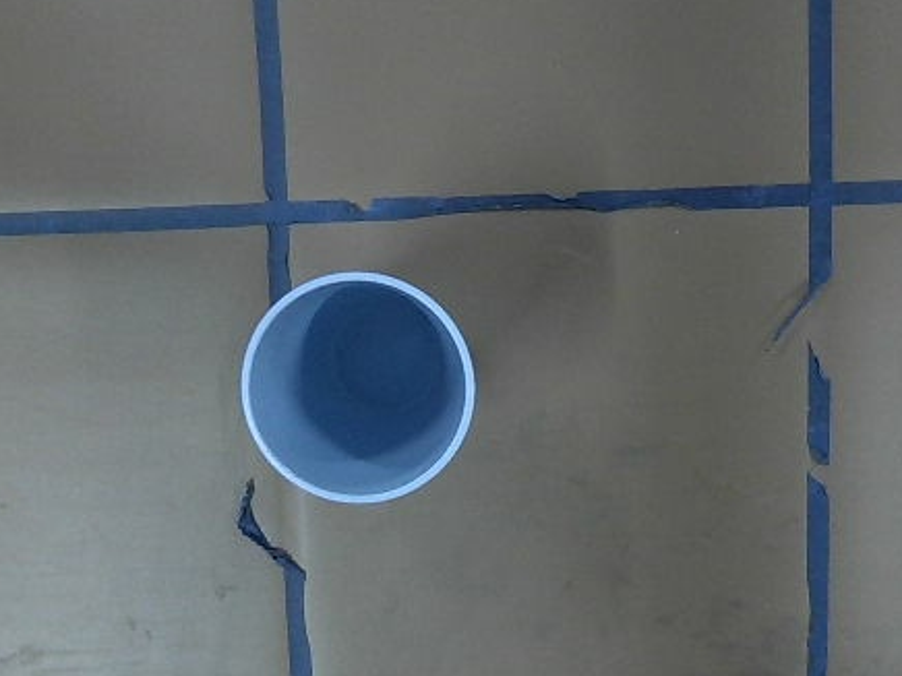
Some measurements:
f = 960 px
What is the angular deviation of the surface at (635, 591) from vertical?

90 deg

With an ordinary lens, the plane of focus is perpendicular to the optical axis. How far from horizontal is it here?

6 deg

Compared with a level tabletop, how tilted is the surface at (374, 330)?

1 deg

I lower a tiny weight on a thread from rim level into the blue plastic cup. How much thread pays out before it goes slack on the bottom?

10.0 centimetres

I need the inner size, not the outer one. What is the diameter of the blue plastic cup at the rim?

7.0 centimetres

